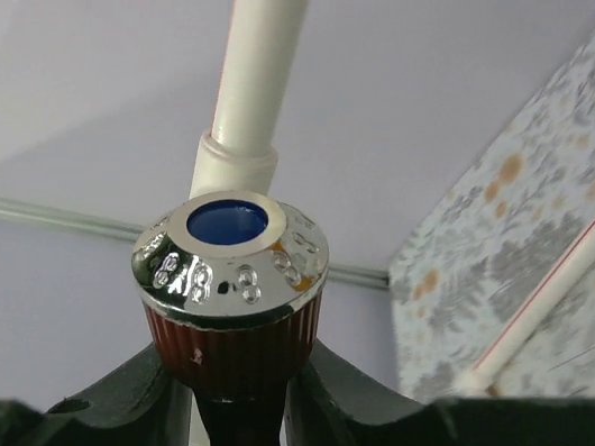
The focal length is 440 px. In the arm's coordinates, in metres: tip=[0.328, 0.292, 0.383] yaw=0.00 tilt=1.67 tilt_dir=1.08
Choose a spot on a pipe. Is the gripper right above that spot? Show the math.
Pipe: at (237, 157)
Where the gripper would land: right of the image
Error right in the image ≈ 0.048 m (measured in the arm's xy plane; from this camera angle, the point appears left of the landing spot)
Error up in the image ≈ 0.038 m
Image right, in the arm's axes = (cos(yaw), sin(yaw)) = (cos(0.00), sin(0.00)) = (1.000, 0.000)
Image up, in the arm's axes = (-sin(yaw), cos(yaw)) = (0.000, 1.000)
Move = error right * image right + error up * image up = 0.048 * (1.000, 0.000) + 0.038 * (0.000, 1.000) = (0.048, 0.038) m
New position = tip + move = (0.328, 0.292) + (0.048, 0.038) = (0.376, 0.330) m
Distance to move = sqrt(0.048^2 + 0.038^2) = 0.061 m
Lined up (within 0.02 m)? 0.061 >= 0.02, so no
